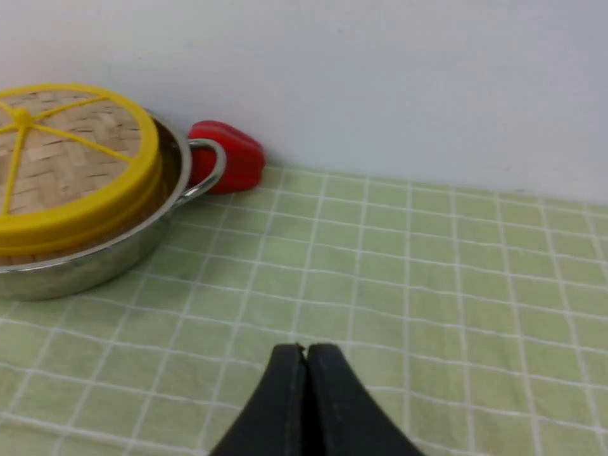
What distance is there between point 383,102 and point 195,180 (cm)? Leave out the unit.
21.4
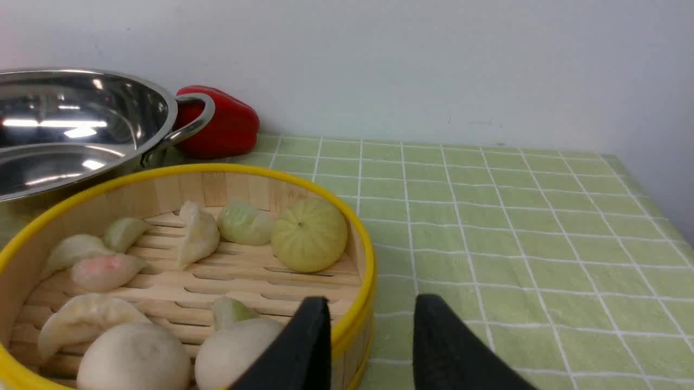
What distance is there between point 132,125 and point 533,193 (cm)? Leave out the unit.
42.3
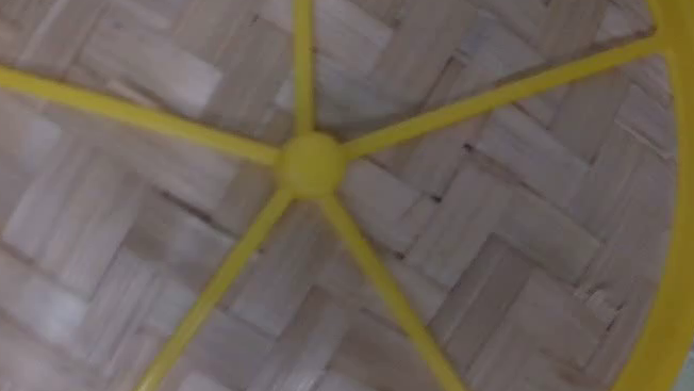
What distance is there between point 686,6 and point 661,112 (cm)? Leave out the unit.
2.7
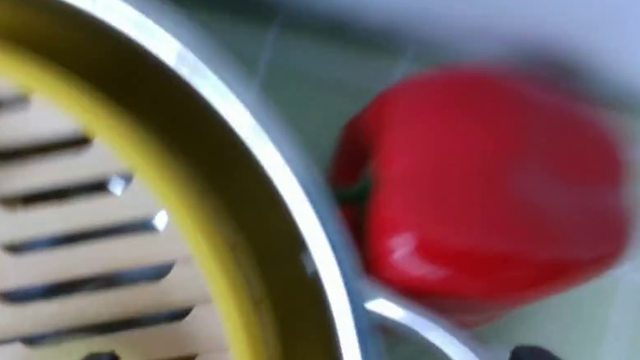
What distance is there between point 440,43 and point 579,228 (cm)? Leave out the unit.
9.6
